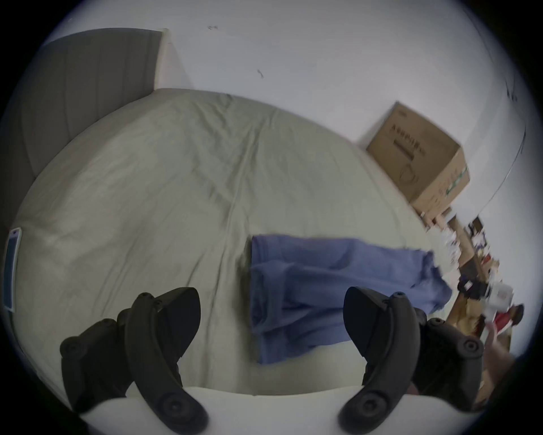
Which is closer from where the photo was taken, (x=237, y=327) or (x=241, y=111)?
(x=237, y=327)

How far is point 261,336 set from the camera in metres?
0.134

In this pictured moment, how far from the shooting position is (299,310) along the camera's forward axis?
0.162m

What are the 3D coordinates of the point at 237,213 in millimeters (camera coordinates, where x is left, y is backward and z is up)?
(48, -224, 7)

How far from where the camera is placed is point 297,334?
147 mm

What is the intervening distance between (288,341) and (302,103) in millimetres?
1070

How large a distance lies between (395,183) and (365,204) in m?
0.688

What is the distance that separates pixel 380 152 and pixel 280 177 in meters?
1.064

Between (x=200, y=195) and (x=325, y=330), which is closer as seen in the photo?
(x=325, y=330)

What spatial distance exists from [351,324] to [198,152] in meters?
0.337

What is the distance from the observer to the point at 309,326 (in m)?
0.153

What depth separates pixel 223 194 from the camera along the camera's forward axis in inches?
9.28

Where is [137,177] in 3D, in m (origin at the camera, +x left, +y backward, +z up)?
(0.214, -0.192, 0.064)

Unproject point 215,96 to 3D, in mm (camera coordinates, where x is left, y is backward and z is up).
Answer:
(266, -587, 575)

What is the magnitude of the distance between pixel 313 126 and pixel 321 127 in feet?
0.283

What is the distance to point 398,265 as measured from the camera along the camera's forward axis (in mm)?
280

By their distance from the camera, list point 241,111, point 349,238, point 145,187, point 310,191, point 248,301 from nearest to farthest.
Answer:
point 248,301
point 145,187
point 349,238
point 310,191
point 241,111

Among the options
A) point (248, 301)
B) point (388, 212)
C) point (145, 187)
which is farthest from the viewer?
point (388, 212)

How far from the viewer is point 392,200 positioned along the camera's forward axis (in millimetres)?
566

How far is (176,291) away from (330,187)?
1.237ft

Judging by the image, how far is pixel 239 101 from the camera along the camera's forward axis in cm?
61.2

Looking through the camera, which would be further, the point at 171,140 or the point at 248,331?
the point at 171,140

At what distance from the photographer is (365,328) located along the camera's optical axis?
63 mm
